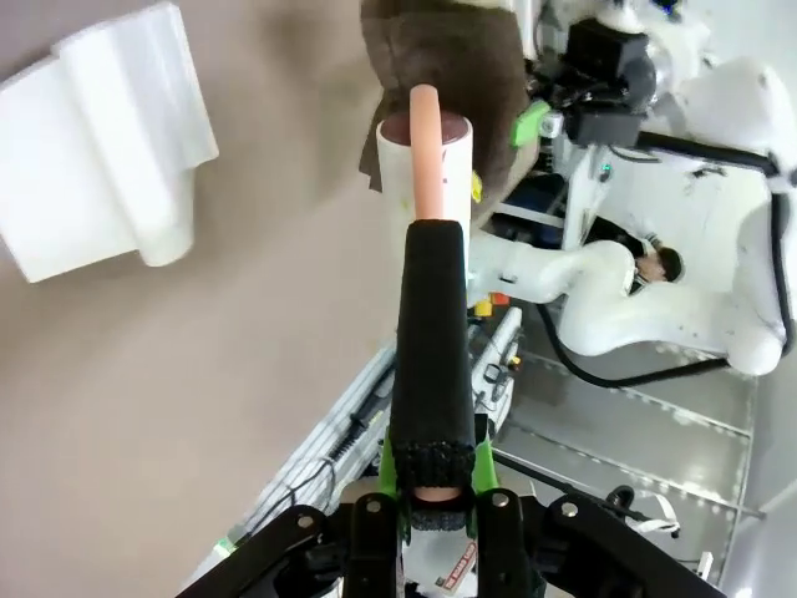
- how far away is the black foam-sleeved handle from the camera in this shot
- 97 millimeters.
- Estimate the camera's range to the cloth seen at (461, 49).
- 218 millimeters.
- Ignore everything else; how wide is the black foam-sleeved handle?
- 18 millimeters.
